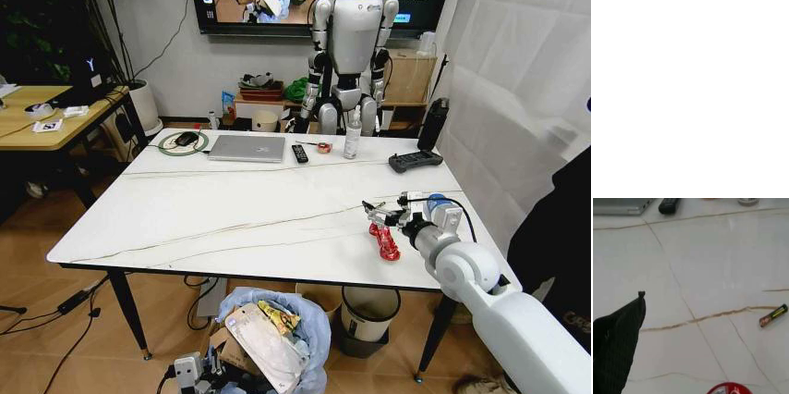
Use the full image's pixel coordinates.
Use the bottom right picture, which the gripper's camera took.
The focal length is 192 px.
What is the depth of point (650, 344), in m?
0.260
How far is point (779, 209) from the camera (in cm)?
44.3
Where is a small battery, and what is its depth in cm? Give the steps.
Pixel: (774, 314)
Endpoints: (759, 324), (787, 307)
Span in pixels = sqrt((787 - 759)^2 + (324 - 307)^2) = 33 px
Real span ≈ 4.4 cm
Depth = focal length * real span / span in pixels = 192 * 4.4 / 33 = 25.6 cm
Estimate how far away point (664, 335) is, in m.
0.268
